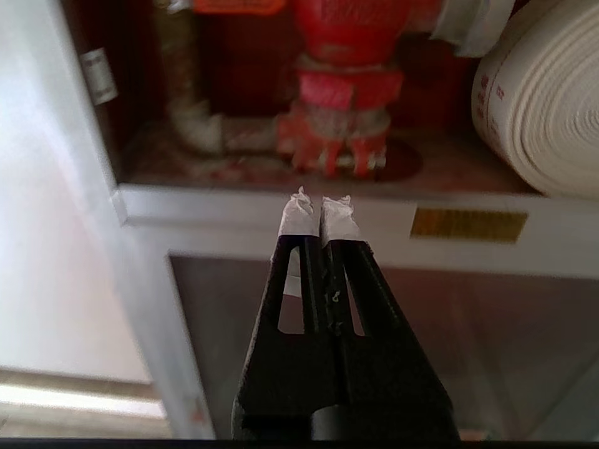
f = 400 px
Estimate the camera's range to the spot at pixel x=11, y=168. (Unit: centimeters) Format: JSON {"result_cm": 62.5}
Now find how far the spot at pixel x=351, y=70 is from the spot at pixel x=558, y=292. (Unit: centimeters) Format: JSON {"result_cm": 29.3}
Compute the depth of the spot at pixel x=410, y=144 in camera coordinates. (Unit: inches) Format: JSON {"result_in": 17.3}
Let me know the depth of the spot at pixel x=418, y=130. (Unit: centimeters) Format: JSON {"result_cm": 47.0}
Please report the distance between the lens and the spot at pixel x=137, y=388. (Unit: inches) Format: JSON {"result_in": 40.3}
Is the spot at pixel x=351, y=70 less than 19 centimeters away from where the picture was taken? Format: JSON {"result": false}
